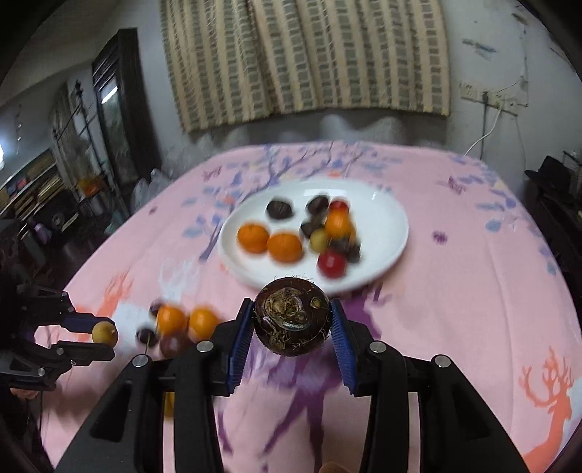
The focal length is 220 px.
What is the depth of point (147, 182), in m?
1.168
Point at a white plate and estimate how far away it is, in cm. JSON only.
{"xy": [381, 221], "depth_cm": 29.9}
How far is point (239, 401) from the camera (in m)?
0.159
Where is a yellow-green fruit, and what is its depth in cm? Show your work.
Position in the image: (320, 238)
Edge pixels: (314, 251), (324, 230)
Size in the image = √((324 − 314)² + (251 − 230)²) = 23 px
Real size ≈ 2.8 cm
Depth = focal length × real size ÷ size in the image = 220 × 2.8 ÷ 23 = 26.8 cm
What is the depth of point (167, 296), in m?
0.268
